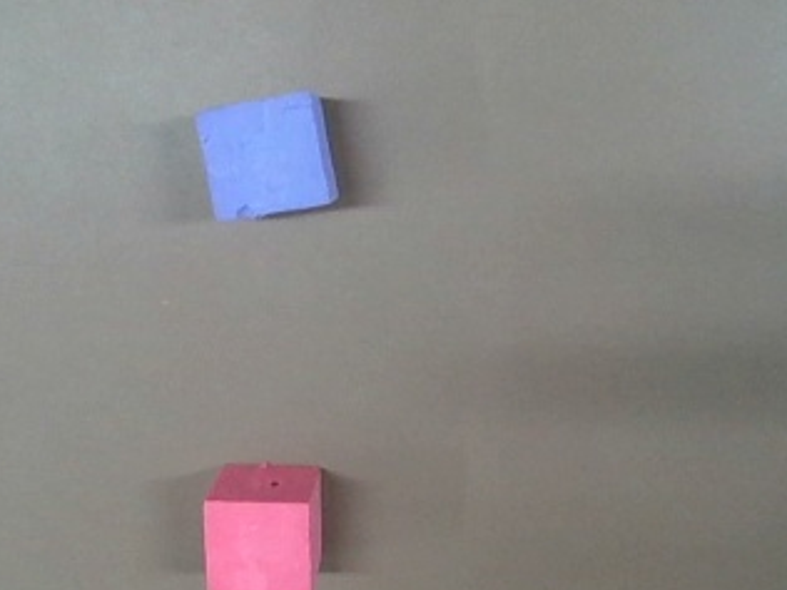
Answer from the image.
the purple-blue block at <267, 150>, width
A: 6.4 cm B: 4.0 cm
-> A
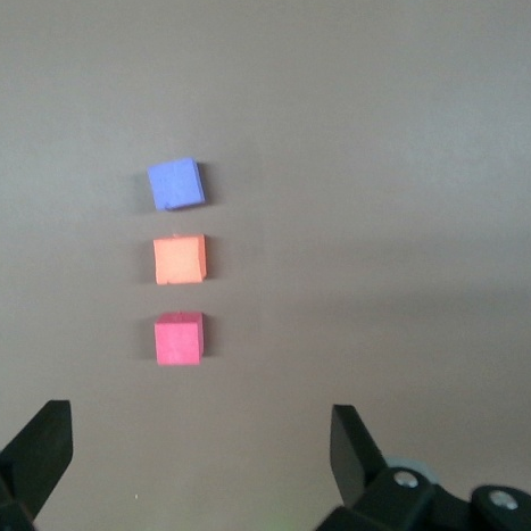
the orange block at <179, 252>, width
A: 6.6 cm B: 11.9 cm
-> A
